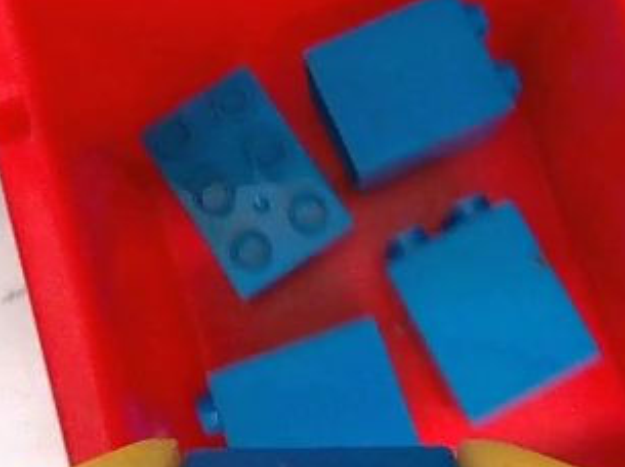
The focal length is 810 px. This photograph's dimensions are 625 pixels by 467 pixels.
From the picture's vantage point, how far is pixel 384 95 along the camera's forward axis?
0.587ft

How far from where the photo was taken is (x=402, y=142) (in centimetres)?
17.7

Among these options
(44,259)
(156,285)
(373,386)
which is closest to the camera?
(44,259)

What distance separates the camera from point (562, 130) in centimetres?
18.3

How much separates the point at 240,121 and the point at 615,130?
3.29 inches

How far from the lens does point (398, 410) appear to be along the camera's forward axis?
171 mm

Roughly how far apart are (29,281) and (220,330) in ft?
0.251

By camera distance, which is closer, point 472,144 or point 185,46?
point 185,46

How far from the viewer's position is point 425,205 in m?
0.206

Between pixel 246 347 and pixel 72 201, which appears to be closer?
pixel 72 201

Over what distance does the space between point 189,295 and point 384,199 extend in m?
0.055

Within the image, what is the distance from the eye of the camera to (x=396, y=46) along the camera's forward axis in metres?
0.181

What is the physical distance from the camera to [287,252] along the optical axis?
188 mm

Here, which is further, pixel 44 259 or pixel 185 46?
pixel 185 46

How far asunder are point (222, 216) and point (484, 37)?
0.075 meters

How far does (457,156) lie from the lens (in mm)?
207

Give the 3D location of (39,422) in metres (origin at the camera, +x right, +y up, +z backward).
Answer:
(-0.070, -0.048, -0.208)

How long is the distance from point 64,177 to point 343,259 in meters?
0.083

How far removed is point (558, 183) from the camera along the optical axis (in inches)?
7.79

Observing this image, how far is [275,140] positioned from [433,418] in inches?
3.07

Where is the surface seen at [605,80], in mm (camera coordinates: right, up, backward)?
(56, 29, -153)

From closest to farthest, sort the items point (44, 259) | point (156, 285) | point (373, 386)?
1. point (44, 259)
2. point (373, 386)
3. point (156, 285)

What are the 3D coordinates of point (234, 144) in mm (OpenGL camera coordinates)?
(-18, 21, -190)
